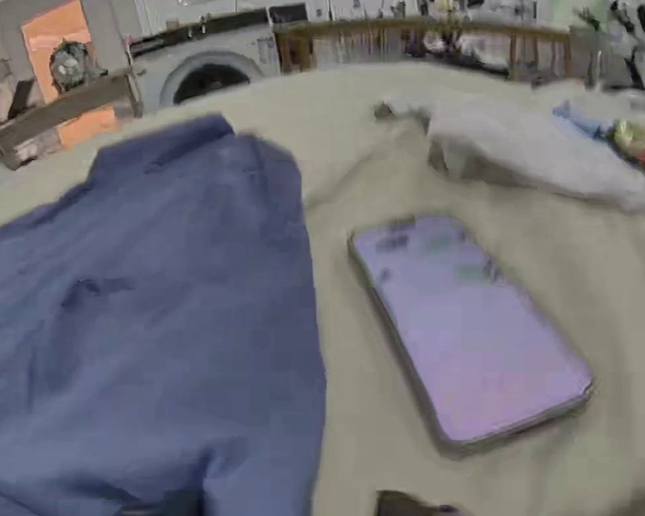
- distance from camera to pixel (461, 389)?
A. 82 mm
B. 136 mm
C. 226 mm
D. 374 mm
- B
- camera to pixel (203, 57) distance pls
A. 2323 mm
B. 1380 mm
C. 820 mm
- B
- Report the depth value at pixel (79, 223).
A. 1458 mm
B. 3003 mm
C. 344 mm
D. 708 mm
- C
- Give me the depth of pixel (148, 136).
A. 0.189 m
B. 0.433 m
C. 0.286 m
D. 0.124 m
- B
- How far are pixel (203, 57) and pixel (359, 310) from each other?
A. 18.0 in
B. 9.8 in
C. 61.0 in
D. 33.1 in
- C
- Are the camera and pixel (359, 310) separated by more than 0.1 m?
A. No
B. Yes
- B
